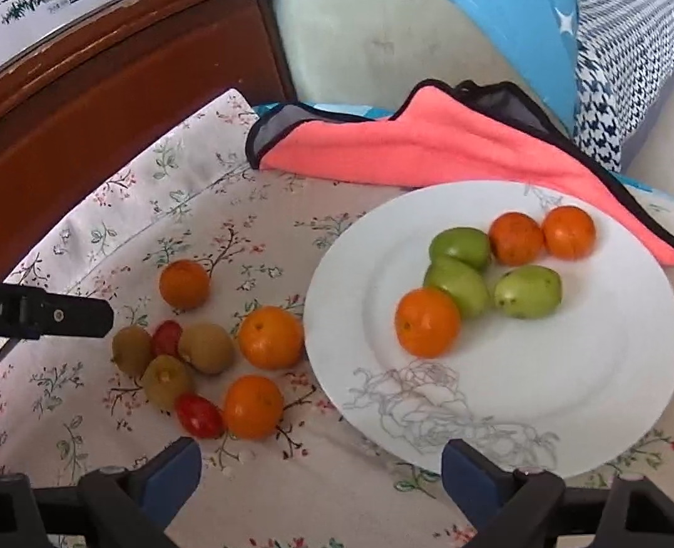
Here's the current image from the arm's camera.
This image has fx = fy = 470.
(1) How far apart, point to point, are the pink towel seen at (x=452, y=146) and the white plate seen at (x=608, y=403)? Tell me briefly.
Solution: Roughly 0.209 m in a straight line.
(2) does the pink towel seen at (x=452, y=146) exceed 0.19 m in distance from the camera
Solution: yes
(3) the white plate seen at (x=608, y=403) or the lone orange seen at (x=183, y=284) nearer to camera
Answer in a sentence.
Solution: The nearer one is the white plate.
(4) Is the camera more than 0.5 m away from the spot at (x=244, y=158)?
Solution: no
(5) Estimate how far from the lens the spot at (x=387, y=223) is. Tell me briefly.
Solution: Roughly 0.292 m.
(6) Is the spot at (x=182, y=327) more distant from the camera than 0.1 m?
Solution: yes
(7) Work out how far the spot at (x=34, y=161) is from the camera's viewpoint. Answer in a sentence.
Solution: That's 0.326 m.
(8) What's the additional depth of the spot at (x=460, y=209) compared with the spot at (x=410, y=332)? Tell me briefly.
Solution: 0.079 m behind.
